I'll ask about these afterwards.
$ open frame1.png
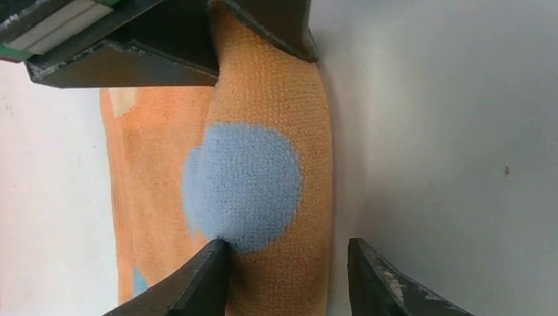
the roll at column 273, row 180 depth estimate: 13.7cm
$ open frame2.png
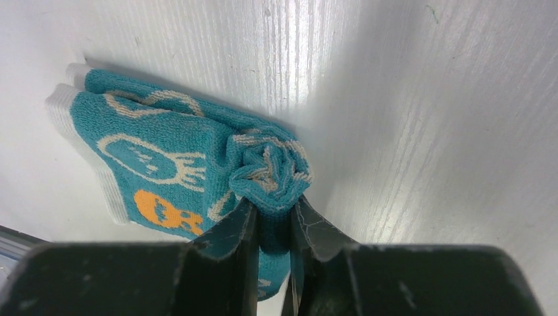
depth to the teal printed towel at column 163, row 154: 15.6cm
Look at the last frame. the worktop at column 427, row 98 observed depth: 11.5cm
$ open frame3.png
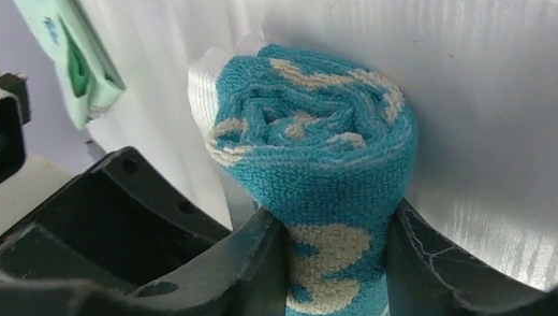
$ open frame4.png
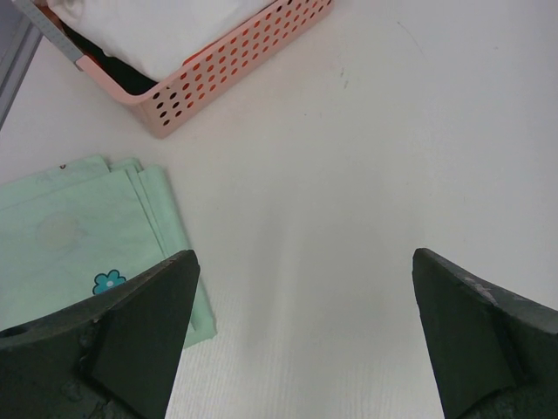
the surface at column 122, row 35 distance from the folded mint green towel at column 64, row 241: 19.4cm
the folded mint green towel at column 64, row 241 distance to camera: 34.2cm
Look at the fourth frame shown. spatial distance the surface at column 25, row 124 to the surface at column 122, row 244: 16.7cm
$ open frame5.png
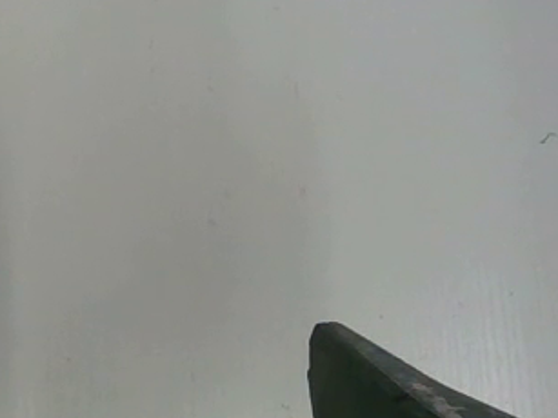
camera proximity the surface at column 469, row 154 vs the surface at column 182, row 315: the surface at column 182, row 315
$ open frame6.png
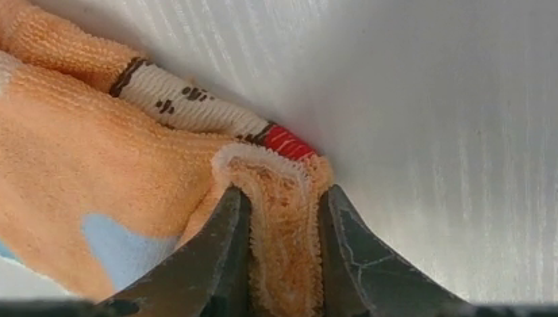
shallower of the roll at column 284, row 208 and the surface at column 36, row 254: the roll at column 284, row 208
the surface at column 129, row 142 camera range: 14.3cm
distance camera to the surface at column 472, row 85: 12.1cm
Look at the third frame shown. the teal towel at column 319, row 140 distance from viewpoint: 12.4cm
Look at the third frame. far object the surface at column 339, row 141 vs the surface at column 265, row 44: the surface at column 265, row 44
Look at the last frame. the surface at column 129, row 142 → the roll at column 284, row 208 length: 4.2cm
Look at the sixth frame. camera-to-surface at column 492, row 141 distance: 12.8cm
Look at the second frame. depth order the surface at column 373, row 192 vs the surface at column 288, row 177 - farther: the surface at column 373, row 192
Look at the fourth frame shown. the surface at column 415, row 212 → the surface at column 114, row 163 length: 30.7cm
